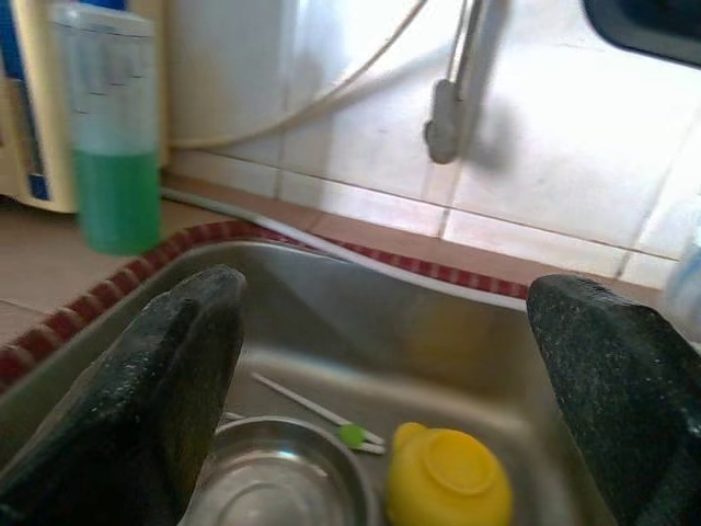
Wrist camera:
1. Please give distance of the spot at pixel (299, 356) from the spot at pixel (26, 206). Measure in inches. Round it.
11
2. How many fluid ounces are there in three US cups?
Three US cups hold 24 US fluid ounces.
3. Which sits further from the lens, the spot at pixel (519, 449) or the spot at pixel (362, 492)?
spot at pixel (519, 449)
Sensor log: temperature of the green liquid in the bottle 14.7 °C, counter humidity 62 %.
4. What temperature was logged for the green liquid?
The green liquid was logged at 14.7 °C.
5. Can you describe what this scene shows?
The view looks into a metal sink from between two dark gripper fingers, with a round metal dish, a yellow object and a thin white stick-like item inside. Behind the sink are a tiled counter and a white tiled wall, with a bottle of green liquid on the left and a pale hose or cable running along the back.
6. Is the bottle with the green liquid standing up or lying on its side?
The bottle is standing upright on the counter.
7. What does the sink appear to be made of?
Stainless steel
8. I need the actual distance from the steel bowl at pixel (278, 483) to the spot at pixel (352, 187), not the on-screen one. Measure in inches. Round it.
12
